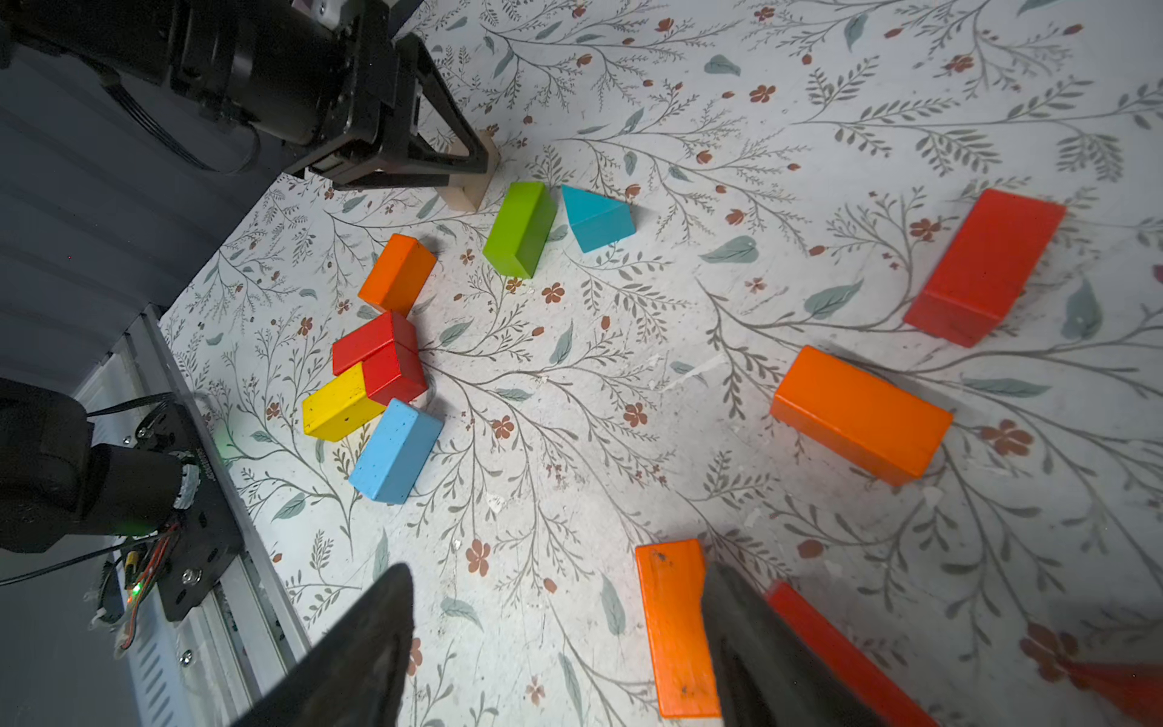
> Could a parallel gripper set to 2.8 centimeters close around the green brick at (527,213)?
no
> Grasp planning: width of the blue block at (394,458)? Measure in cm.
roughly 4 centimeters
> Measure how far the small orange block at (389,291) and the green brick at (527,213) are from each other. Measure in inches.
roughly 5 inches
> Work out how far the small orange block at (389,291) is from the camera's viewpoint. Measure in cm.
roughly 32 centimeters
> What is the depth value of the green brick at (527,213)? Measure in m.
roughly 0.29 meters
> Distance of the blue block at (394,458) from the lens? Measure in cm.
roughly 26 centimeters
